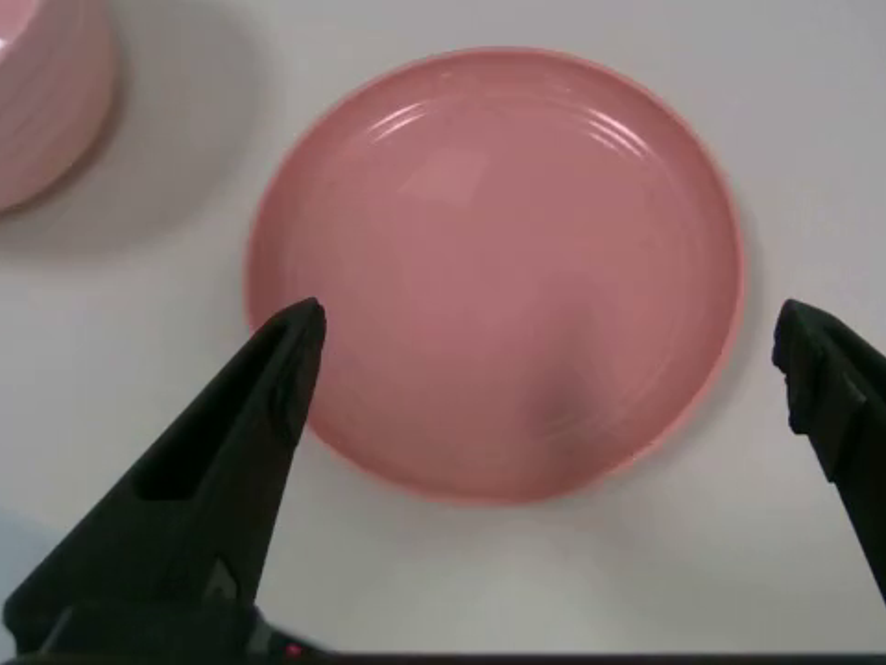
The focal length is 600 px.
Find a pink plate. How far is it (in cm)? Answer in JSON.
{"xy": [497, 220], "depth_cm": 22.8}
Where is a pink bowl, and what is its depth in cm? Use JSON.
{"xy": [21, 71], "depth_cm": 18.5}
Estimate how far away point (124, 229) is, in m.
0.239
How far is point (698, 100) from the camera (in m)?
0.241
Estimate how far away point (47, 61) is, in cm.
19.2
